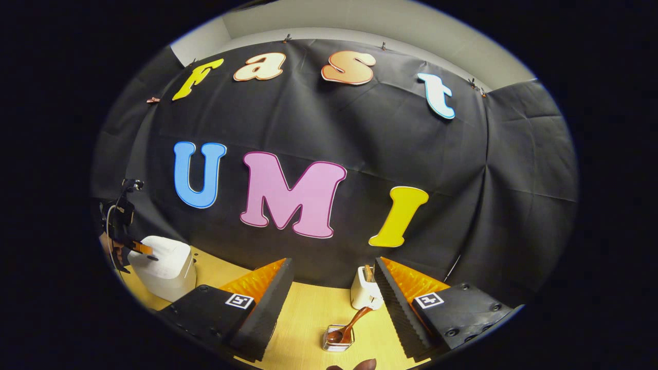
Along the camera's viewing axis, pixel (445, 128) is 0.544 m out.
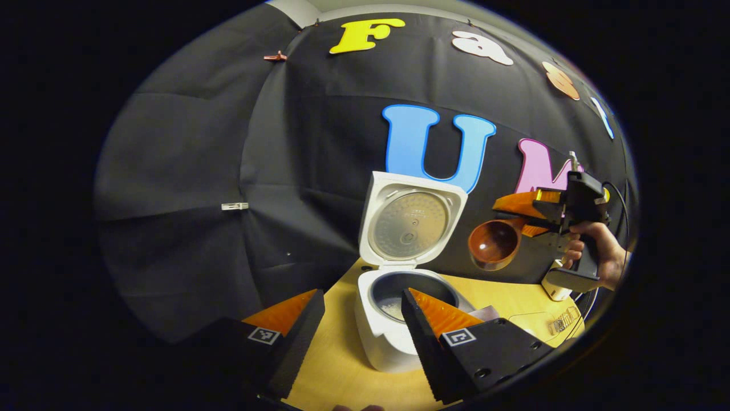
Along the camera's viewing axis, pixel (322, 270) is 0.744 m out.
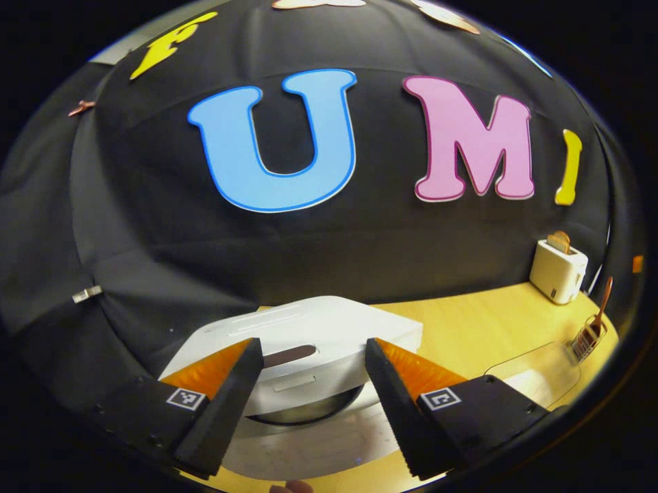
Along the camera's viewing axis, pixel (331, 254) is 0.458 m out.
